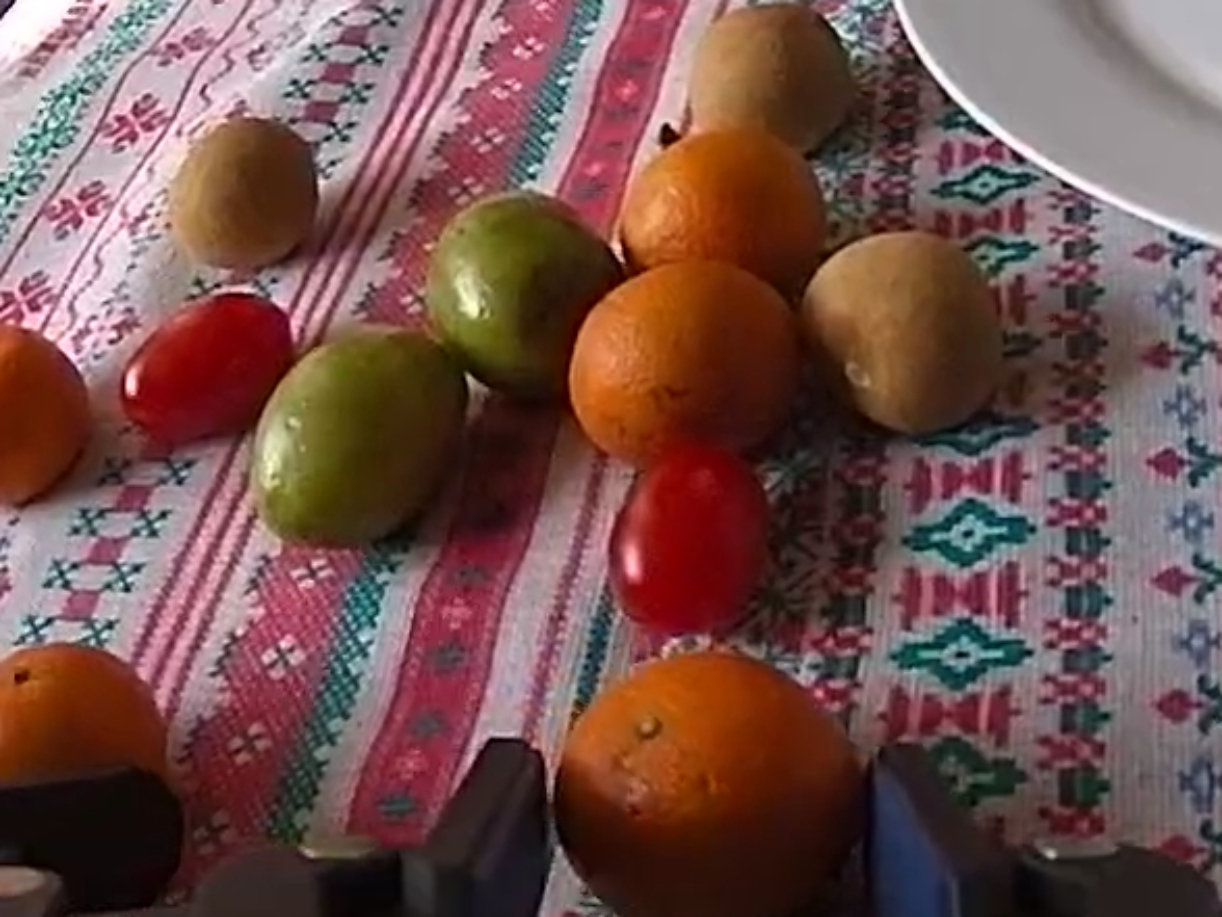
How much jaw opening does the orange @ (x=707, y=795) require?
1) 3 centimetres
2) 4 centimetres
1
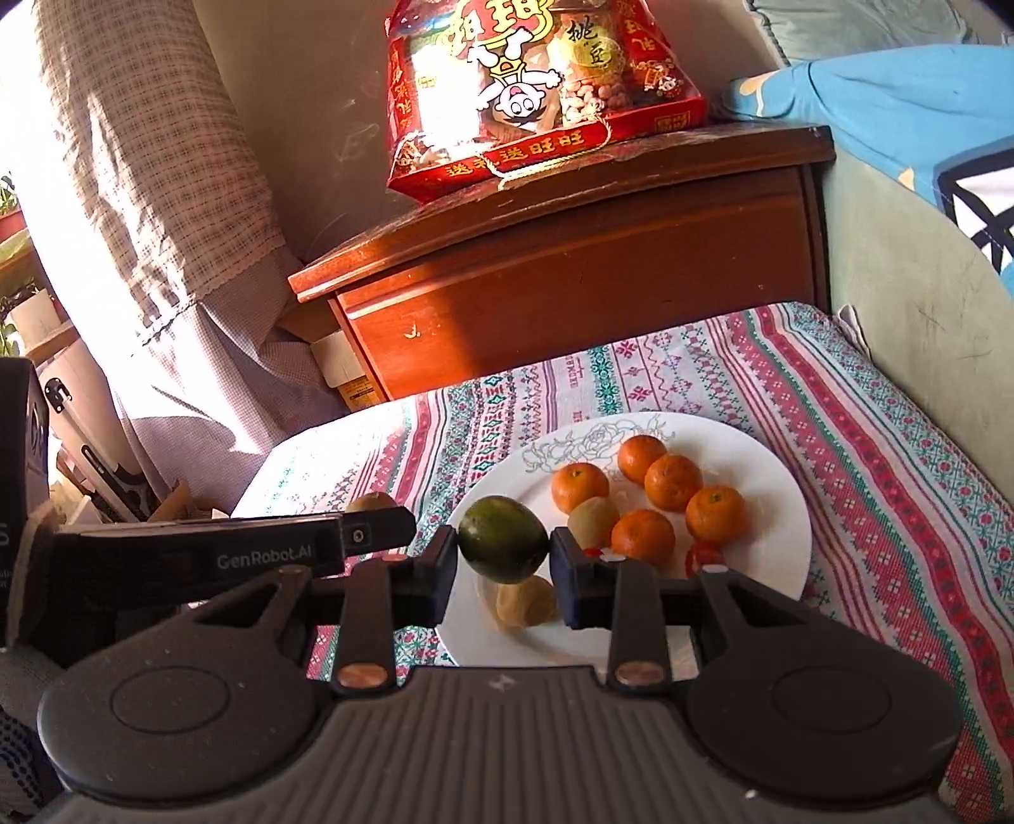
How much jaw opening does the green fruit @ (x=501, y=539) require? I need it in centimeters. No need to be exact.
3 centimetres
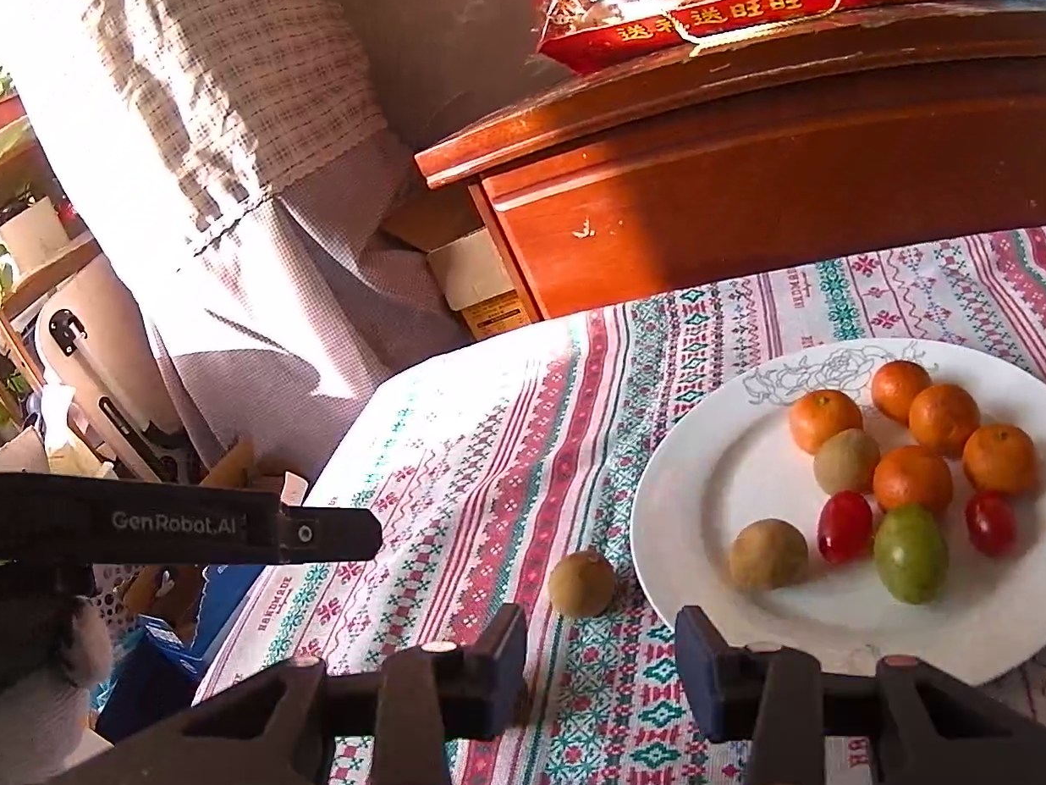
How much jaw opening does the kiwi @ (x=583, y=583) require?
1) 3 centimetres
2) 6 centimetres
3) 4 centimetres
1
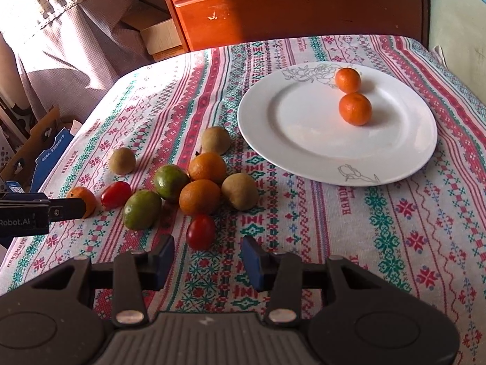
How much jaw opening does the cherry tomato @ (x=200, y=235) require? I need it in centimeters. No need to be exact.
2 centimetres
